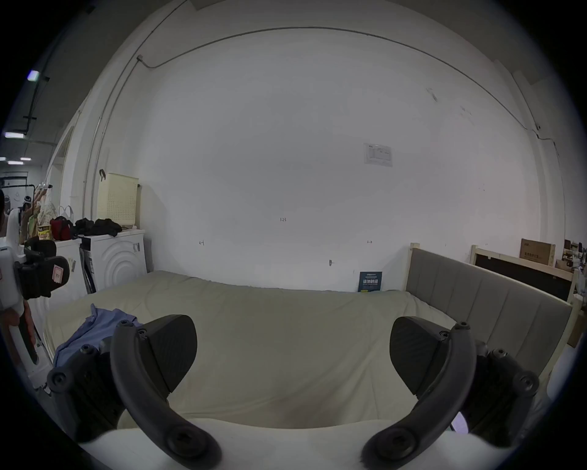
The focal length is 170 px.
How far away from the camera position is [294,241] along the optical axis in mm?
1186

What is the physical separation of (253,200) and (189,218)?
571 mm

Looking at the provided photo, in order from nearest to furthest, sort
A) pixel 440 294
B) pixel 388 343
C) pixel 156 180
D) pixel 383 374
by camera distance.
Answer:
pixel 383 374, pixel 388 343, pixel 440 294, pixel 156 180

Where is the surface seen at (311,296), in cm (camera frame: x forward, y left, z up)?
(101.7, -10.6, -37.7)

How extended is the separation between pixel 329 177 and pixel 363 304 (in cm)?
83.9

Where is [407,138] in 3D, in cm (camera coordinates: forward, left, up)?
(105.0, -91.0, 77.4)

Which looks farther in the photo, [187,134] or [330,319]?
[187,134]

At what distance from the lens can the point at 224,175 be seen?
118.3 cm

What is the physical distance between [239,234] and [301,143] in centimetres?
78.6

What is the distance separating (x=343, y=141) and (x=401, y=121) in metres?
0.582

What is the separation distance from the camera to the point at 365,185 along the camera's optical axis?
1124 millimetres

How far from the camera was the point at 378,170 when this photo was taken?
110.4cm

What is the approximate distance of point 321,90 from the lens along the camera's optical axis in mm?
1074

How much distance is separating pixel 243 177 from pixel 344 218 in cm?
76.7

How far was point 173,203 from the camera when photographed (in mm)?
1237

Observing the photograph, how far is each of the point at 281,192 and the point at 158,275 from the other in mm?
1162

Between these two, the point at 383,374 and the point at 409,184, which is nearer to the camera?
the point at 383,374

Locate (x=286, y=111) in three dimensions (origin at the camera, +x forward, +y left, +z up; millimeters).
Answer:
(1111, 59, 941)

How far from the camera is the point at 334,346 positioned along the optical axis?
21.99 inches

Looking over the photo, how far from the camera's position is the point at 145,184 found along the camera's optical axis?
4.096ft

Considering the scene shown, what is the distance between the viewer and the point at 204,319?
0.665 m

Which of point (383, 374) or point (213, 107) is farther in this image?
point (213, 107)

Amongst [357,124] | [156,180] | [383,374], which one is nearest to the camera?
[383,374]
